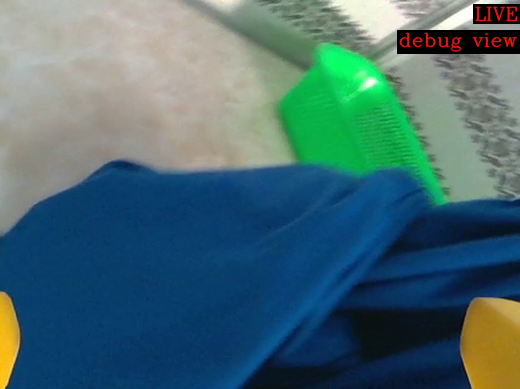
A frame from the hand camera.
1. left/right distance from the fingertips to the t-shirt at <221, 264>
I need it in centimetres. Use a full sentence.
For the fingers to line up with the t-shirt at <221, 264>, the hand should shift 0.8 centimeters left.
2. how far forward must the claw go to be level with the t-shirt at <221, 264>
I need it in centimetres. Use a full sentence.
Along where the gripper points, the separation between its tips and the t-shirt at <221, 264> is 10.3 centimeters.
